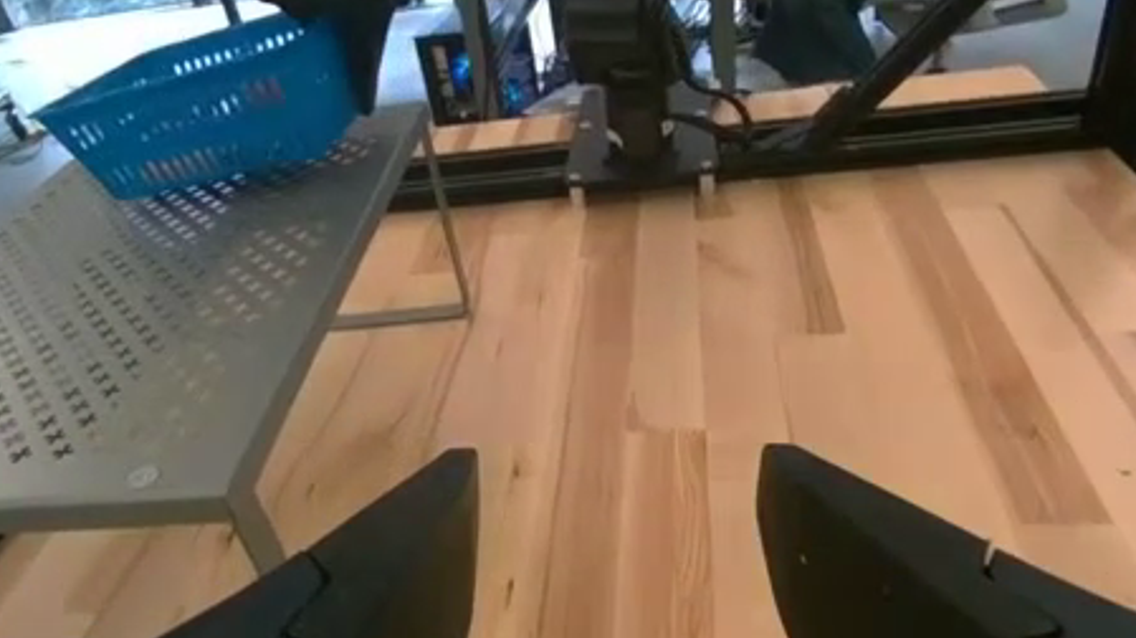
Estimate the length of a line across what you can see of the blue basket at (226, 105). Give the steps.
True size ~ 14.7 cm
Opposite edges: (71, 149), (344, 73)
Size in the image = sqrt((344 - 71)**2 + (149 - 73)**2) = 283 px
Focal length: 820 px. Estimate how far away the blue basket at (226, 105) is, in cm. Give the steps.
Depth = focal length * true size / size in the image = 820 * 14.7 / 283 = 42.6 cm
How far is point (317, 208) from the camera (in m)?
0.40
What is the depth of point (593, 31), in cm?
60.5
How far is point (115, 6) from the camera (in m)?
4.62
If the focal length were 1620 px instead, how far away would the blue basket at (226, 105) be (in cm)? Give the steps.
Depth = focal length * true size / size in the image = 1620 * 14.7 / 283 = 84.1 cm
